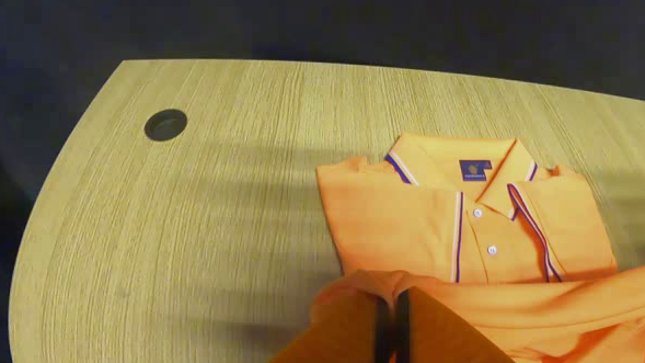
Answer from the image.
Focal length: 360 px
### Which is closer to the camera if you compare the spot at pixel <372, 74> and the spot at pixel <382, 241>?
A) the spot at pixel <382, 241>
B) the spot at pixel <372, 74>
A

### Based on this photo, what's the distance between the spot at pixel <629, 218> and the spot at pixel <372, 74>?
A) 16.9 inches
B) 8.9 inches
A

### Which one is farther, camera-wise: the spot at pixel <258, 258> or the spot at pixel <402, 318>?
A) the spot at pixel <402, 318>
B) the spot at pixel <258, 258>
B

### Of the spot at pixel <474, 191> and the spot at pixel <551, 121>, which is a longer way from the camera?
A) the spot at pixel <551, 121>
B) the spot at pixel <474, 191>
A

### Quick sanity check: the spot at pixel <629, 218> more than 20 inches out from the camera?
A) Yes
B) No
B

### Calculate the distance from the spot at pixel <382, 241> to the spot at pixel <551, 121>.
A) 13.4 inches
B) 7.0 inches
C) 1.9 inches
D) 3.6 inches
A

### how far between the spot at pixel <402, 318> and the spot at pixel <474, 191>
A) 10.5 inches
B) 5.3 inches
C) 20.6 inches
A

